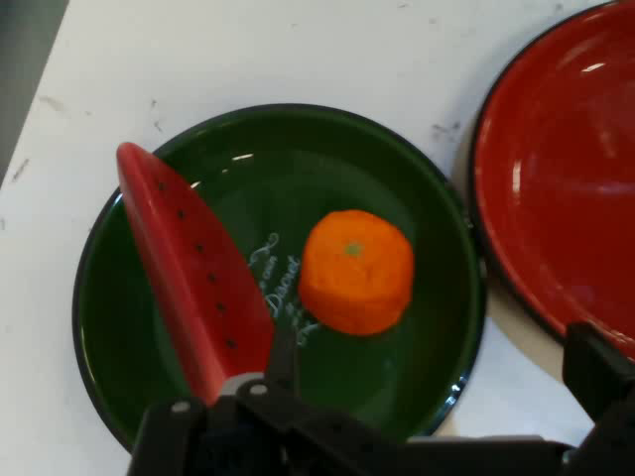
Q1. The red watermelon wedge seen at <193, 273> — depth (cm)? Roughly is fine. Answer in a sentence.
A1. Looking through the camera, the red watermelon wedge seen at <193, 273> is about 27 cm away.

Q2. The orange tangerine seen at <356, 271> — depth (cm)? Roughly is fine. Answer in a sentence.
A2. Looking through the camera, the orange tangerine seen at <356, 271> is about 29 cm away.

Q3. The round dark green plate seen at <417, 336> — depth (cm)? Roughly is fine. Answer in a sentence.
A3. Looking through the camera, the round dark green plate seen at <417, 336> is about 32 cm away.

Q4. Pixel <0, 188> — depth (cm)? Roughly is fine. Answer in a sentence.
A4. Looking through the camera, pixel <0, 188> is about 40 cm away.

